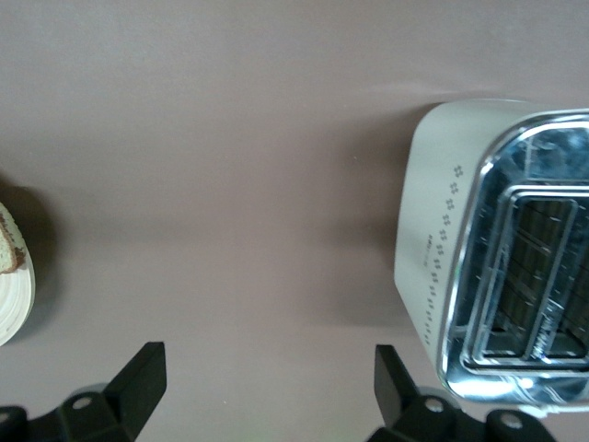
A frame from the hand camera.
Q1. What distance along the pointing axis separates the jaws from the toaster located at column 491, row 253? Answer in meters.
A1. That'd be 0.092 m.

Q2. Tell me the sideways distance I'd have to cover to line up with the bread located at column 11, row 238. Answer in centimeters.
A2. For the bread located at column 11, row 238: 31.7 cm left.

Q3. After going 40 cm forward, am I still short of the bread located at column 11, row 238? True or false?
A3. false

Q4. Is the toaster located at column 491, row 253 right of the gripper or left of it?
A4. Right!

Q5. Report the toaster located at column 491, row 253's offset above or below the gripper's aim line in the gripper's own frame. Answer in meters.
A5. Move 0.027 m up.

